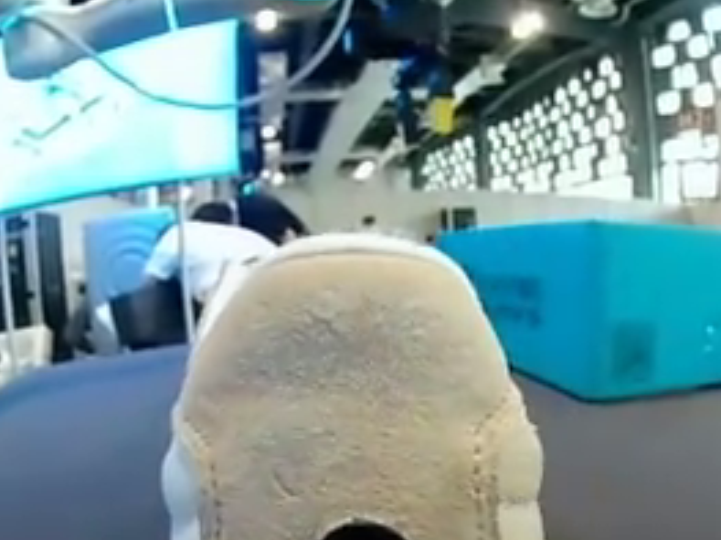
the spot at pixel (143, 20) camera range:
71.4 cm
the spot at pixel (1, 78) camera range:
165.0 cm
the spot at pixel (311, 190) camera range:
685.9 cm
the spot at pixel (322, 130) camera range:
716.2 cm
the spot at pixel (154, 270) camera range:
284.3 cm
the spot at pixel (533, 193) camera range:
656.3 cm
